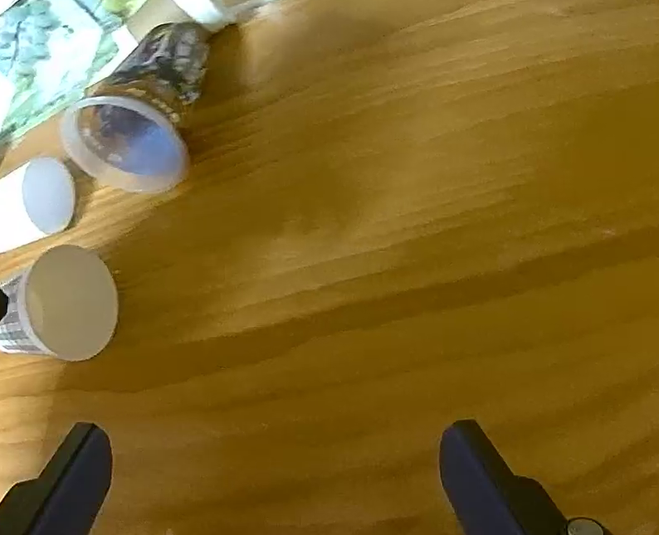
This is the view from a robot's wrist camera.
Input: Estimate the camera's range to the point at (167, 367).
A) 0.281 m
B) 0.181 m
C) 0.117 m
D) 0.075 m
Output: A)
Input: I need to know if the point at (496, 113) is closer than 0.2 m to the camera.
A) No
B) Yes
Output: A)
